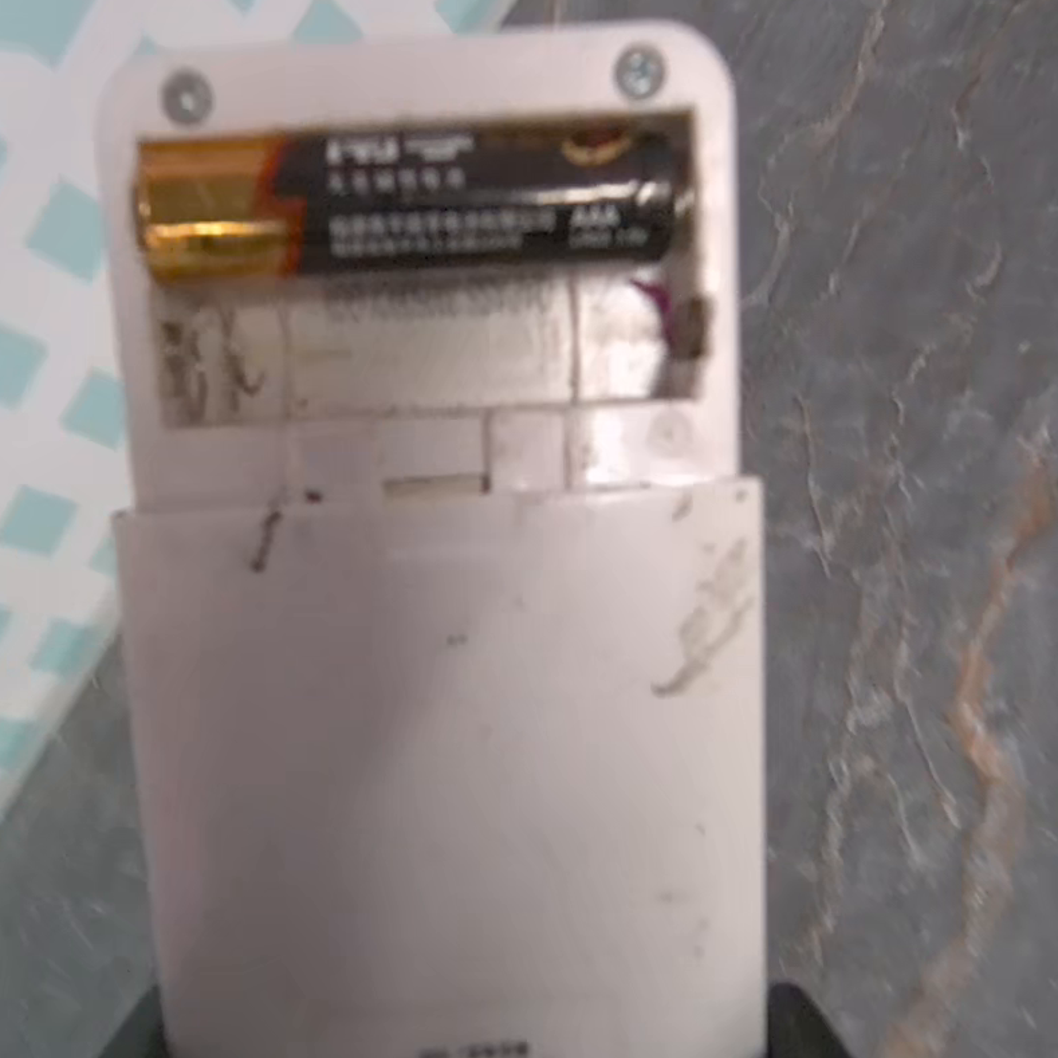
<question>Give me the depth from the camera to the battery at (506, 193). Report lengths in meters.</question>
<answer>It's about 0.073 meters away.</answer>
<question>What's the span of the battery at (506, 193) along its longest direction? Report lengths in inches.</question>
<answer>That's around 1.8 inches.</answer>
